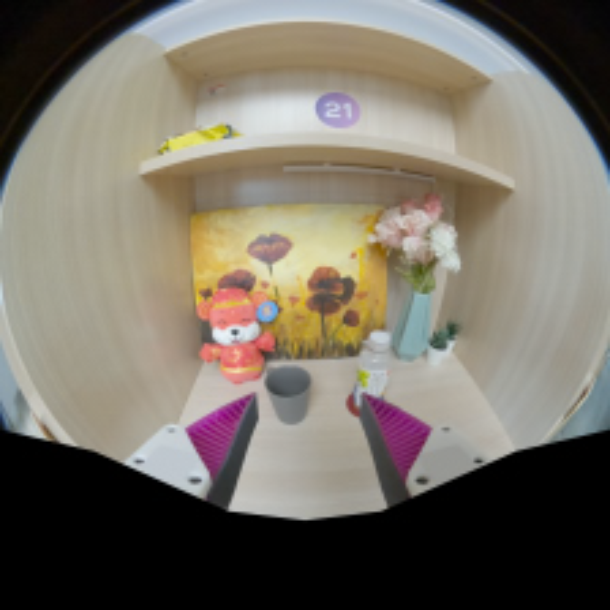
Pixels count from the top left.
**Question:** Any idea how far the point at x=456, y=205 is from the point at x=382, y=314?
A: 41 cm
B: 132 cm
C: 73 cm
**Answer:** A

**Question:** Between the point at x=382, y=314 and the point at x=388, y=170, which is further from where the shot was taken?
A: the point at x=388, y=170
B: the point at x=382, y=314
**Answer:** B

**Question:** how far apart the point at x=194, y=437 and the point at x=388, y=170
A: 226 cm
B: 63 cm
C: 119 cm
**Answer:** B

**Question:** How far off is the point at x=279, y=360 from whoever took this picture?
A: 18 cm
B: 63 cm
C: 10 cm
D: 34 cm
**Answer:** B

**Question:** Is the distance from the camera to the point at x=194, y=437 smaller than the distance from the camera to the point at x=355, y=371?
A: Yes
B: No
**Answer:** A

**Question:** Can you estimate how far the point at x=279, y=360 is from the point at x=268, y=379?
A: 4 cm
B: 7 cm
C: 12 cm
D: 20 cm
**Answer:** D

